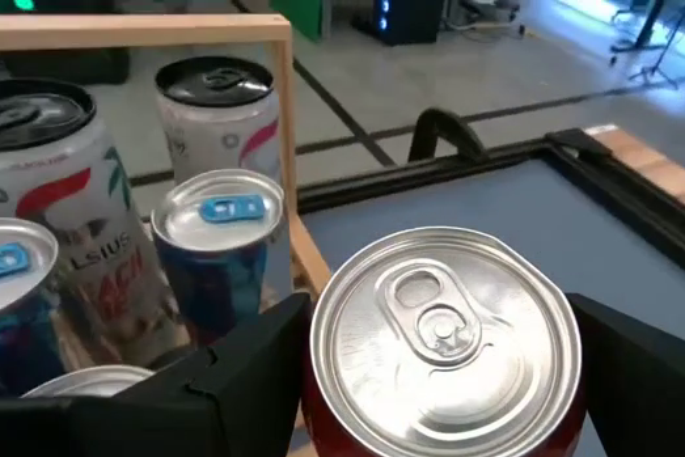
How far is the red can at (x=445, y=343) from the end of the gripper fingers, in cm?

approximately 2.5 cm

